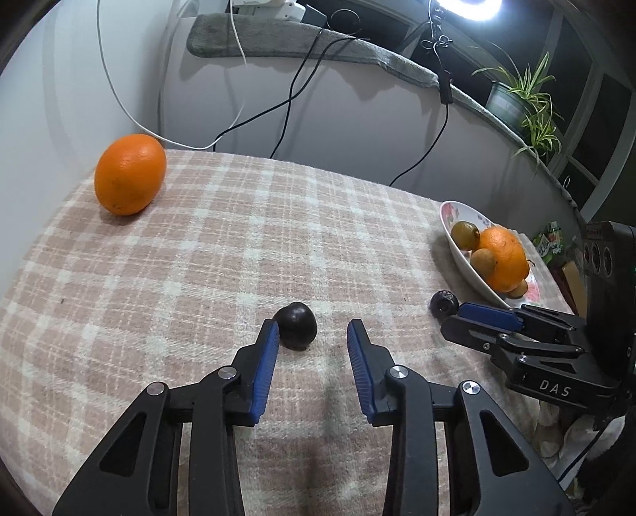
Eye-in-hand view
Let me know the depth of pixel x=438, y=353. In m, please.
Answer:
That's 0.155 m.
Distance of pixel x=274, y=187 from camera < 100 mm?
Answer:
nope
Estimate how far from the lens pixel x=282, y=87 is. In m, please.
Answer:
0.324 m, roughly.
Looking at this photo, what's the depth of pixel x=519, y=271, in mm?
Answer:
I'd say 181 mm.
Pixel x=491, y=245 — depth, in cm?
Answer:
Approximately 19.5 cm.
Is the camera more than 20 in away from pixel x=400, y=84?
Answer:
nope
